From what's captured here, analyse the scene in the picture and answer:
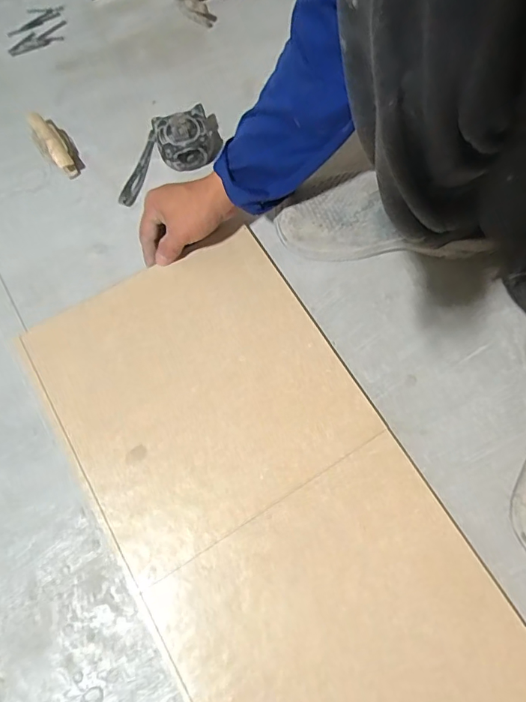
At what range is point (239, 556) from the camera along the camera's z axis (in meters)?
0.436

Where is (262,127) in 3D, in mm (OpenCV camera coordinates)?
(0, -202, 407)

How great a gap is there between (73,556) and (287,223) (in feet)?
1.353

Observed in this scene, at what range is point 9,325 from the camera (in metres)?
0.514

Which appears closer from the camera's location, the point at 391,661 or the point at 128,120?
the point at 391,661

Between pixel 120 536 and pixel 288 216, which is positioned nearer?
pixel 120 536

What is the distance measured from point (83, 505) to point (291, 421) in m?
0.228

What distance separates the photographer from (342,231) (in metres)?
0.504

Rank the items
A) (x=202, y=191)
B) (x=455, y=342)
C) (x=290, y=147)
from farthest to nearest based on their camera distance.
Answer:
1. (x=455, y=342)
2. (x=202, y=191)
3. (x=290, y=147)

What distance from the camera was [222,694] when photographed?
406mm

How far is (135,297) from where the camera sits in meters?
0.509

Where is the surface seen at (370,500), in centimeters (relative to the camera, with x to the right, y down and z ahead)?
(10.9, 15.1, 45.5)

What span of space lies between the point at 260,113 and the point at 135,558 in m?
0.433

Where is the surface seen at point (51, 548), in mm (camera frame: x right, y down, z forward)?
(-209, 195, 445)

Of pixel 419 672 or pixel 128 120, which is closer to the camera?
pixel 419 672

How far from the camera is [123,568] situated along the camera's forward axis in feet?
1.435

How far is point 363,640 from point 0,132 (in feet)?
2.380

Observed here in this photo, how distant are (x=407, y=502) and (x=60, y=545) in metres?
0.349

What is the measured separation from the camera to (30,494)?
461 millimetres

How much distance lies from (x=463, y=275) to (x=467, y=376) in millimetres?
124

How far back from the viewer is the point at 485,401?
1.632 ft

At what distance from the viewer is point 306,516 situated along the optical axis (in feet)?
1.481

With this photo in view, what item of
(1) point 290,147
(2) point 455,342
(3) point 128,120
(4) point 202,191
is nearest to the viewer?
(1) point 290,147
